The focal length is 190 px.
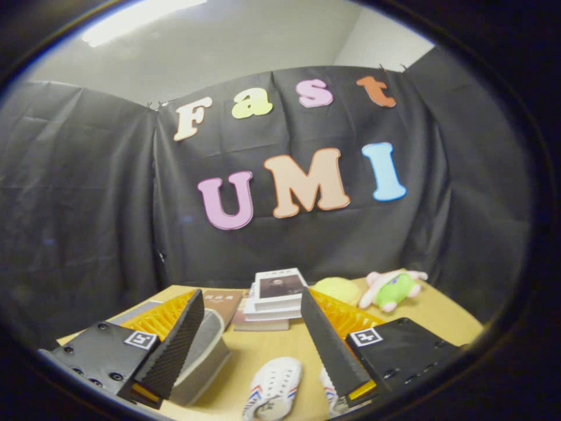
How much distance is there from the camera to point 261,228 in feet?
3.114

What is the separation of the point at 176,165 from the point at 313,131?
2.766 feet

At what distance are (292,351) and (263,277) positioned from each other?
0.353 m

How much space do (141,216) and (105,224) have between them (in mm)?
250

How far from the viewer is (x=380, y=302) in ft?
1.530

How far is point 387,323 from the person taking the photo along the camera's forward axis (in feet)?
0.233

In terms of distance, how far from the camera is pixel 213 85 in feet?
3.326

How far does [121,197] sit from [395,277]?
4.438 feet

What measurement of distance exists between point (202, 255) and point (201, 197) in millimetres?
378

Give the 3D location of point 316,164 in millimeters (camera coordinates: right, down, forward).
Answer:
(178, -254, 897)

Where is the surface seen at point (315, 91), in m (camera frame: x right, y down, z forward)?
(0.227, -0.783, 0.889)

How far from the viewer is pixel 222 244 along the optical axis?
97.5 cm

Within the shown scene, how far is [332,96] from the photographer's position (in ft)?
2.862

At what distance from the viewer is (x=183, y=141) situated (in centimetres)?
104.4

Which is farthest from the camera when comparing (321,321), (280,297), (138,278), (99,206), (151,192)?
(151,192)

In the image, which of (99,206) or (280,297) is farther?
(99,206)

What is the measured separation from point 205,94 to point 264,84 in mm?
428

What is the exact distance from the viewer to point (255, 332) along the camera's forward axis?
43.9 centimetres

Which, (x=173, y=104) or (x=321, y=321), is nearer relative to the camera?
(x=321, y=321)

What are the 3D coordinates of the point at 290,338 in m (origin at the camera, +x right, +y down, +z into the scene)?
(0.040, 0.393, 0.406)

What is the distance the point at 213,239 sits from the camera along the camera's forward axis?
3.228 feet

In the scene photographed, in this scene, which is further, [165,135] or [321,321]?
[165,135]

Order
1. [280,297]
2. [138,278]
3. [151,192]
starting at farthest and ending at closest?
[151,192] > [138,278] > [280,297]
